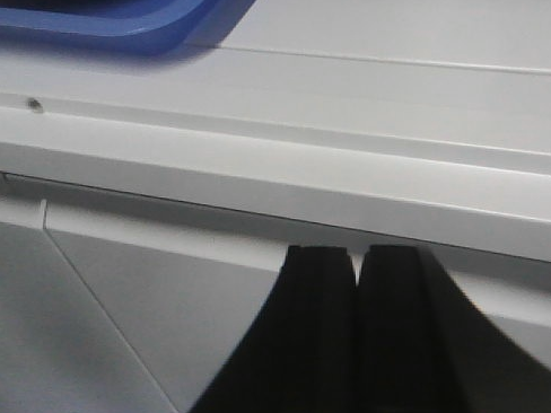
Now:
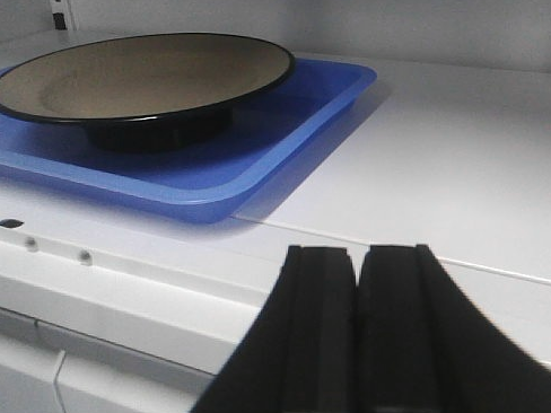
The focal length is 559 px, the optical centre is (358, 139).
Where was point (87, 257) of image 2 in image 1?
[36, 105]
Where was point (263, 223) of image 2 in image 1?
[220, 47]
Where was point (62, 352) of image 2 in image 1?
[44, 201]
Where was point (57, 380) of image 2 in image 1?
[46, 227]
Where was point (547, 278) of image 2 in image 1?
[531, 65]
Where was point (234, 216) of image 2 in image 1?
[187, 42]
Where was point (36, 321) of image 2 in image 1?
[4, 174]
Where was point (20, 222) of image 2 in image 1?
out of view
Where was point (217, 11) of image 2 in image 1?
out of view
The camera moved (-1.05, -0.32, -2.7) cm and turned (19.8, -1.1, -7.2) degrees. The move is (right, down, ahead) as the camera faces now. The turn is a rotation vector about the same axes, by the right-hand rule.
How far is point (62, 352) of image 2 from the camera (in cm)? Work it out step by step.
Same point in image 1: (44, 201)
Lens distortion: small
With the camera's turn undone = (44, 201) rotated by (-19.8, 1.1, 7.2) degrees = (12, 366)
Disparity in x = 12 − 62 = -50 px
Pixels from centre = 12 − 358 = -346 px
Depth = (focal length × move right − pixels from centre × move ahead) / disparity = (559 × (-1.05) − (-346) × (-2.7)) / (-50) = (-586.95 − 934.2) / (-50) = -1521.15 / (-50) = 30.4 cm
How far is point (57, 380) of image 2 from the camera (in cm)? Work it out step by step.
Same point in image 1: (46, 227)
Lens distortion: small
With the camera's turn undone = (46, 227) rotated by (-19.8, 1.1, 7.2) degrees = (4, 396)
Disparity in x = 4 − 57 = -53 px
Pixels from centre = 4 − 358 = -354 px
Depth = (focal length × move right − pixels from centre × move ahead) / disparity = (559 × (-1.05) − (-354) × (-2.7)) / (-53) = (-586.95 − 955.8) / (-53) = -1542.75 / (-53) = 29.1 cm
